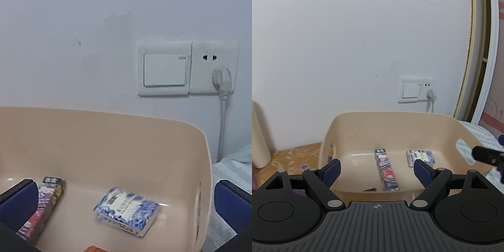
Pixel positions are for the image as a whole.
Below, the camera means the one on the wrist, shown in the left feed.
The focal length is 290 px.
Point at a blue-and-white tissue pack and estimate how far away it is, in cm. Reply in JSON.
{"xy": [126, 210], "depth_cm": 31.2}
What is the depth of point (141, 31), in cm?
42.5
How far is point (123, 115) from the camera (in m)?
0.323
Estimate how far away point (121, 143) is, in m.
0.336
